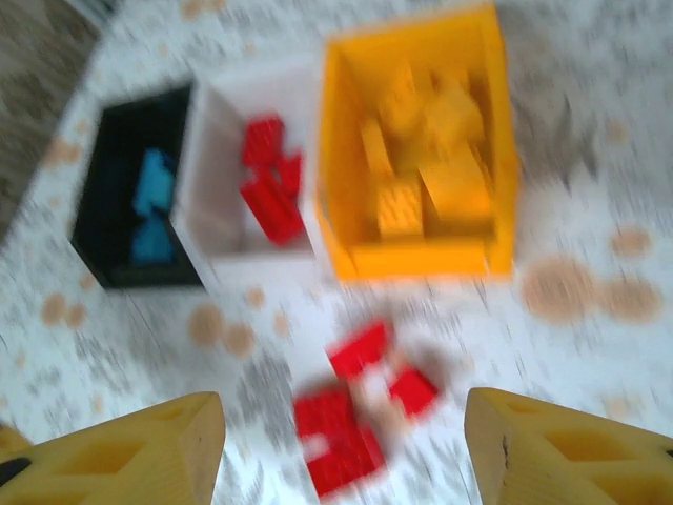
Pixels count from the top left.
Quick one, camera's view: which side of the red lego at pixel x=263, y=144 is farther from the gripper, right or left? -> Left
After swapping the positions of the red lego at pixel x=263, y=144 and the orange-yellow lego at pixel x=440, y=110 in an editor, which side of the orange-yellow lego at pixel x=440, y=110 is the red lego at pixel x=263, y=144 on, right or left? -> Right
